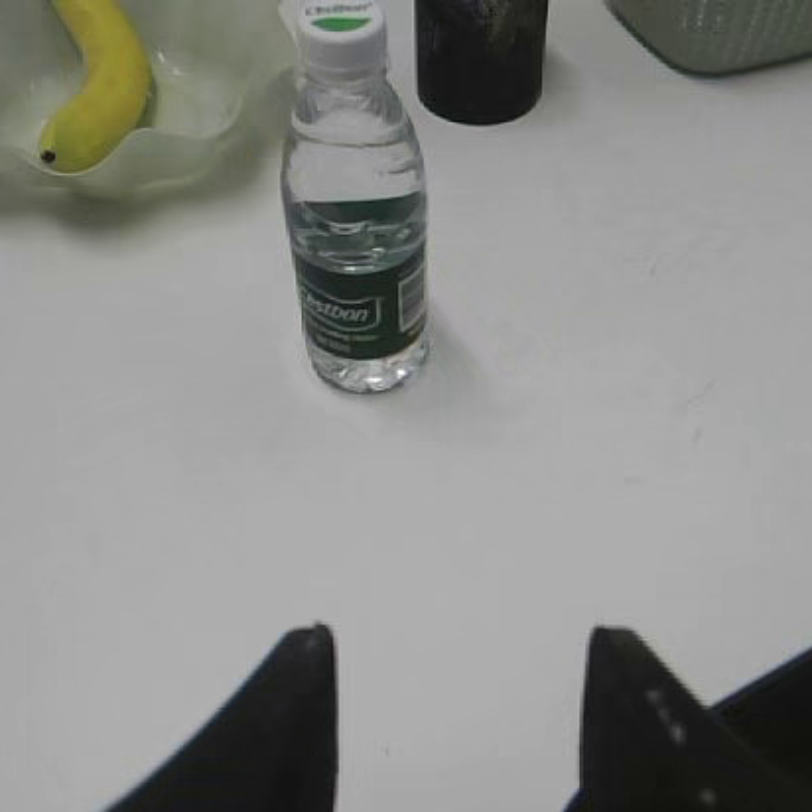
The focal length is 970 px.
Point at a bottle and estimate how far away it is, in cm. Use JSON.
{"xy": [353, 186], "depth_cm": 35.3}
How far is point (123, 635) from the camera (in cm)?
37.7
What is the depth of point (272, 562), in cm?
39.6
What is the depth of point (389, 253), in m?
0.383
